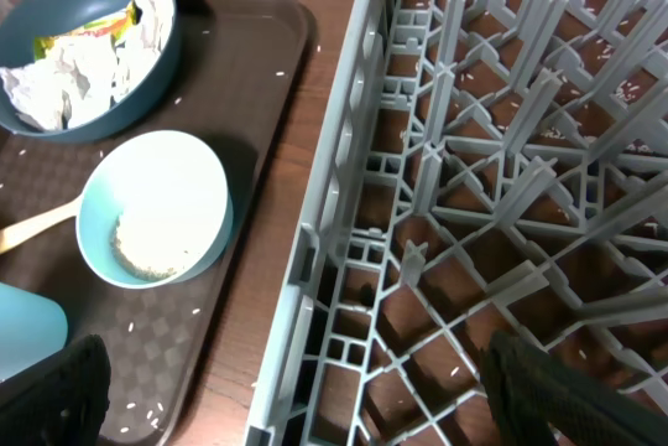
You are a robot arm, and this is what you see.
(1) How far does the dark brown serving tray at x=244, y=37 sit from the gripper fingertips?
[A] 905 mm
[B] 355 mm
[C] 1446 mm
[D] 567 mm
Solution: [B] 355 mm
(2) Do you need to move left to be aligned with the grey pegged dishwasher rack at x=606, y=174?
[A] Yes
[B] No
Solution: [B] No
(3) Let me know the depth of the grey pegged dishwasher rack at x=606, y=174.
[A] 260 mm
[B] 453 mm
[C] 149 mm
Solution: [A] 260 mm
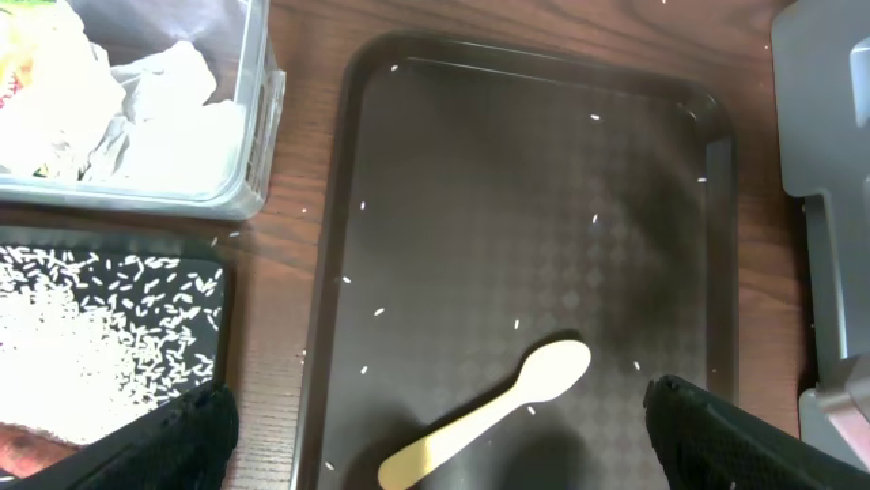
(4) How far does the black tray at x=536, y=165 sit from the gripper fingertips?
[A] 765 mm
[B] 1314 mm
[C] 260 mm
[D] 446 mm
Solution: [C] 260 mm
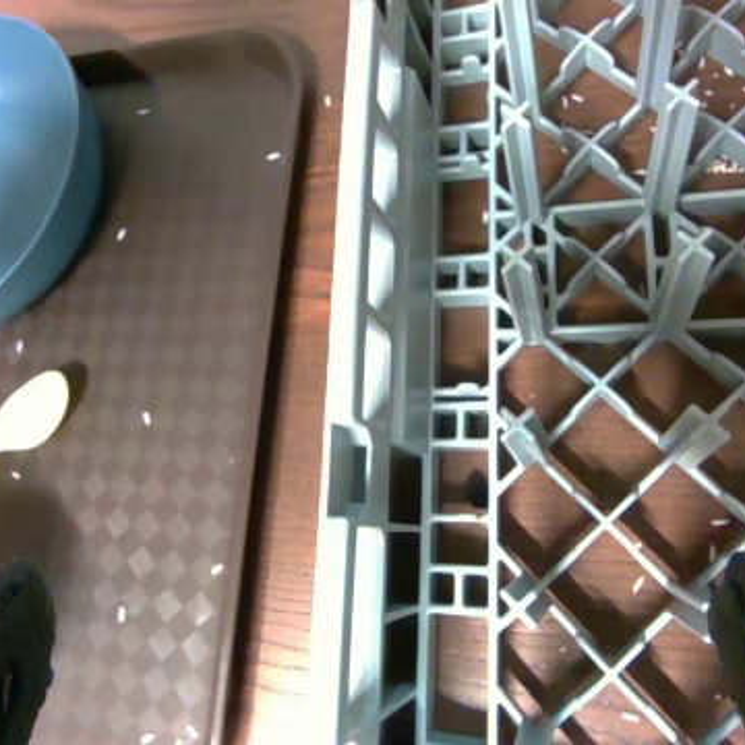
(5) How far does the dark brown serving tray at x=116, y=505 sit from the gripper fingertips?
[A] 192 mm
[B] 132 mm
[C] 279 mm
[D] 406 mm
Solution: [C] 279 mm
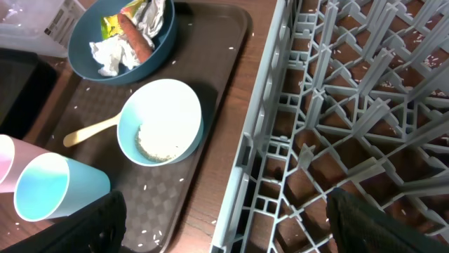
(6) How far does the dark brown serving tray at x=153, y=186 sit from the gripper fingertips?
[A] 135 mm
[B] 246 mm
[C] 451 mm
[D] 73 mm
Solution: [B] 246 mm
